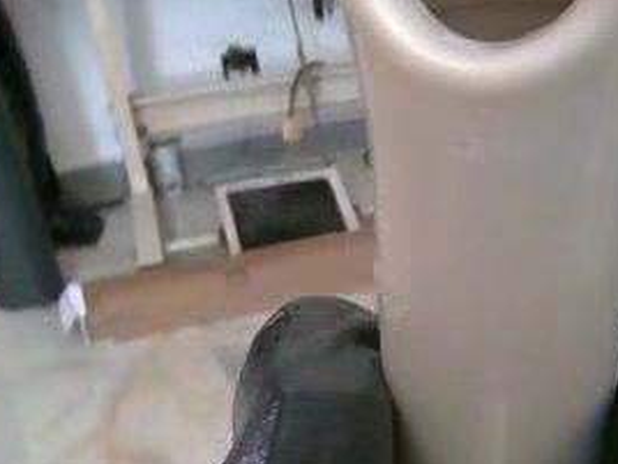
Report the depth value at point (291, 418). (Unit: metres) Around 0.074 m.
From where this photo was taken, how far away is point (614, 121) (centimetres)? Around 6.2 cm.
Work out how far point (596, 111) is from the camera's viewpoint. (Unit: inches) Around 2.4 in.
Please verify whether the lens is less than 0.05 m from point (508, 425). No.
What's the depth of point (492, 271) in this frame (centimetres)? Around 6.8 cm.
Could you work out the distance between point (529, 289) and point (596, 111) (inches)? Around 0.6 in.
